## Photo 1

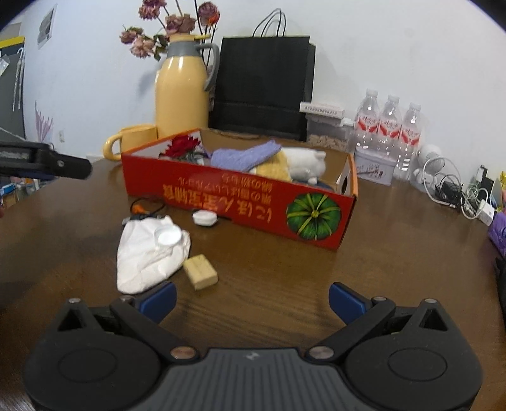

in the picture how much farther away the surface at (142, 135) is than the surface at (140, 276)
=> 11 in
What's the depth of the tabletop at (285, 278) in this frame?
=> 9 in
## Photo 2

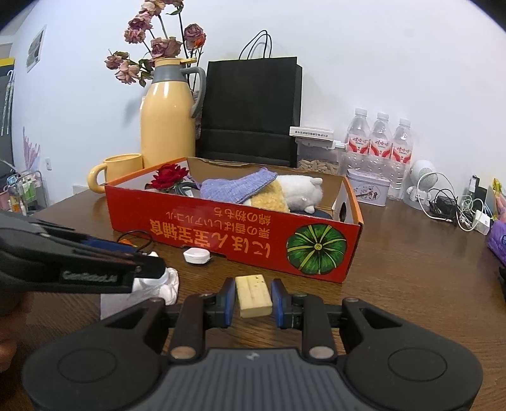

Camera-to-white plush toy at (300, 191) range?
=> 12 in
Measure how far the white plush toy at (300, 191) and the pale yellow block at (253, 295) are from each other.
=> 8 in
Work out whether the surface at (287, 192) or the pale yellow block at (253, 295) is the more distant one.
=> the surface at (287, 192)
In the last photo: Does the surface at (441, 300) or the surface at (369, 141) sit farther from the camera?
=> the surface at (369, 141)
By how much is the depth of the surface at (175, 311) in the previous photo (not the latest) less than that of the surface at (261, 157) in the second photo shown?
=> 15 in
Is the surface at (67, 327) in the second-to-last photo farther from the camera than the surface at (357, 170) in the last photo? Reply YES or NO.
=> NO
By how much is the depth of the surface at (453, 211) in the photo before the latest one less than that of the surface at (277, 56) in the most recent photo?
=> 5 in
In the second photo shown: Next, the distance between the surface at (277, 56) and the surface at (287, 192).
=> 20 in
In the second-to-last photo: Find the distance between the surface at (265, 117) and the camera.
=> 22 in
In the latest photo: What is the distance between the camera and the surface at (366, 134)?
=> 21 in
